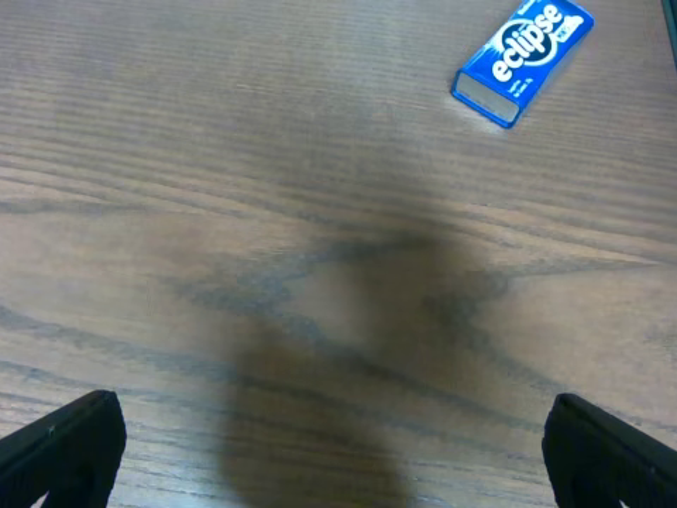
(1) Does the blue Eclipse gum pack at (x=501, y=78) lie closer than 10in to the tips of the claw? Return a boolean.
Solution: True
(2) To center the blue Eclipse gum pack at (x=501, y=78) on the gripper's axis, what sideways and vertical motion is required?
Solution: Right by 3.3in / up by 2.0in
